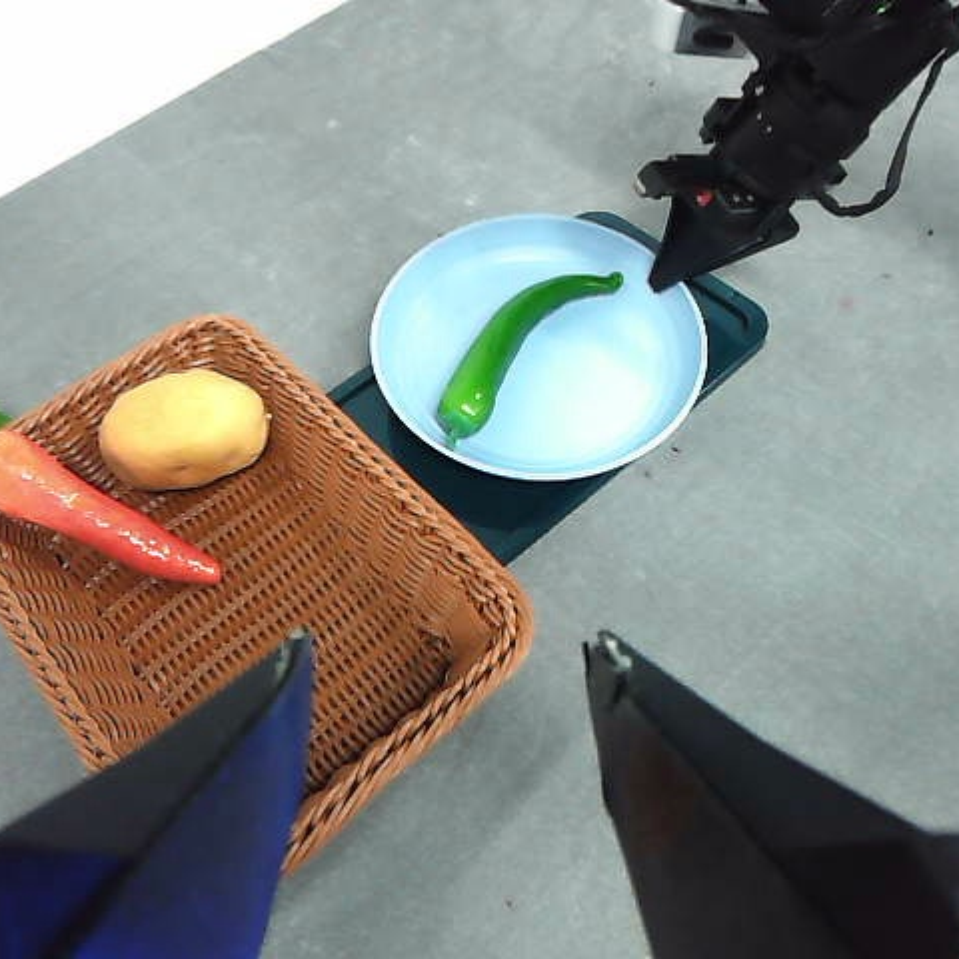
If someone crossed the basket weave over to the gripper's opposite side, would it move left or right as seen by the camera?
right
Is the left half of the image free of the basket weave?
no
